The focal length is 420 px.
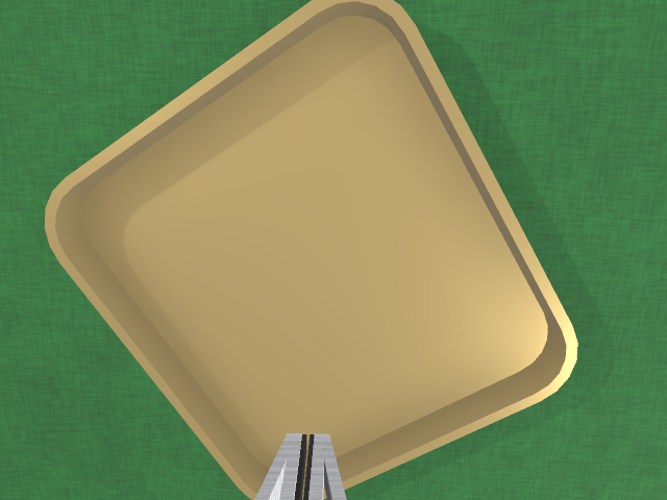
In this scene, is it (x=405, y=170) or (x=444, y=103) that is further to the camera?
(x=405, y=170)

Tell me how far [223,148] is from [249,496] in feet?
0.88

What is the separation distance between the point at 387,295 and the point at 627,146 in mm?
189

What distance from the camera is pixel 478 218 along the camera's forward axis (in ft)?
0.97

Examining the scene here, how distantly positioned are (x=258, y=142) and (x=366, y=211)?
8.8 centimetres

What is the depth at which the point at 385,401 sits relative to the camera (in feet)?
1.11

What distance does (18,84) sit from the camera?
292 mm

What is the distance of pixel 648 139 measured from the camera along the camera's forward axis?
0.910ft

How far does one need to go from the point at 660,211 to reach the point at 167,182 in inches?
13.49

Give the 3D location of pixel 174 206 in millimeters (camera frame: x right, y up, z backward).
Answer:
(-115, 31, -306)

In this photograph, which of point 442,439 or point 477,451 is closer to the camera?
point 442,439

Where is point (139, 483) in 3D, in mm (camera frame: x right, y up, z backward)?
(-174, -210, -379)

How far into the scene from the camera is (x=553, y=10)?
10.28 inches

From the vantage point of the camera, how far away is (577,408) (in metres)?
0.33

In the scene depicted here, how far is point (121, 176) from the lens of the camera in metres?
0.30

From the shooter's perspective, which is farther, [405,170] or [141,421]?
[141,421]

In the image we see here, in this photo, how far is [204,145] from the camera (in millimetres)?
293
